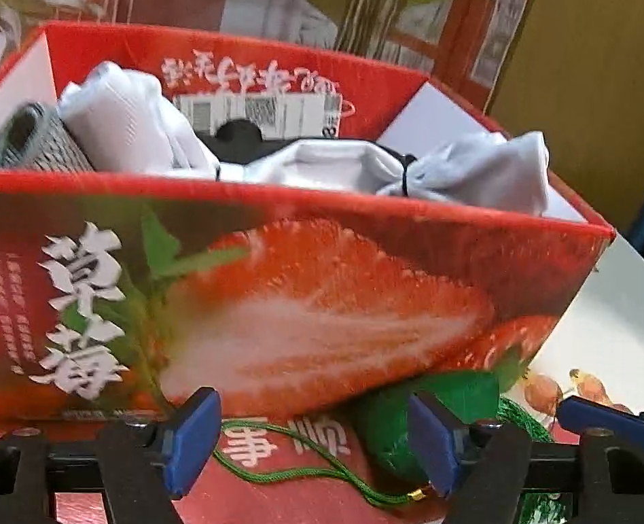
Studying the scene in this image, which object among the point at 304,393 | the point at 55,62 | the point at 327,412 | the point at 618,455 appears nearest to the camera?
the point at 618,455

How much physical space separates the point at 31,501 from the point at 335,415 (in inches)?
8.27

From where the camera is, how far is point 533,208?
25.3 cm

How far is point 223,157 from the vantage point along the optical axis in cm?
31.3

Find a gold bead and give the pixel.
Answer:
(419,494)

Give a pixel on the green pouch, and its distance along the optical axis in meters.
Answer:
(390, 428), 0.216 meters

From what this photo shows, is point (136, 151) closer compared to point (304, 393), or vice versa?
point (136, 151)

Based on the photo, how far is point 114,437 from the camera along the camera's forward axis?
0.298ft

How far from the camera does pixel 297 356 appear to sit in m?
0.220

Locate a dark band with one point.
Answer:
[405,178]

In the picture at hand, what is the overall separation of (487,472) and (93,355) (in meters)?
0.161

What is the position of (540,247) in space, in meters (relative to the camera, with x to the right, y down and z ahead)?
(0.101, -0.007, 0.220)

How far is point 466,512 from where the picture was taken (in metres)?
0.067

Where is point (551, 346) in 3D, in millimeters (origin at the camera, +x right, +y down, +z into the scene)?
(178, 65, 363)

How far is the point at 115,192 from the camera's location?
0.487ft

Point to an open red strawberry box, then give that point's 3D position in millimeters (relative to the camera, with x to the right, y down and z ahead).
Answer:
(254, 310), at (-26, 18, 194)

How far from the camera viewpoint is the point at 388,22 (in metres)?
0.600

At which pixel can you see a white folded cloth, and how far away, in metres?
(132, 119), 0.188 metres

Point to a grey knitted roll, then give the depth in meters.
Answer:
(40, 140), 0.155 meters

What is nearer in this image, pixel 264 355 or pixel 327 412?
pixel 264 355

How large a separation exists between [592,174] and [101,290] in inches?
29.16

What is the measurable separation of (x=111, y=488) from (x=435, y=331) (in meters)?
0.186

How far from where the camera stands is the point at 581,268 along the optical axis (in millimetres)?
242
